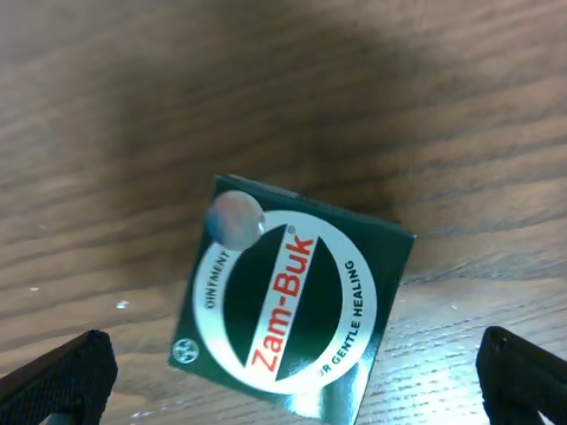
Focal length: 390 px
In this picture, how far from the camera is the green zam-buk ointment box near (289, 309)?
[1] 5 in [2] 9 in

1

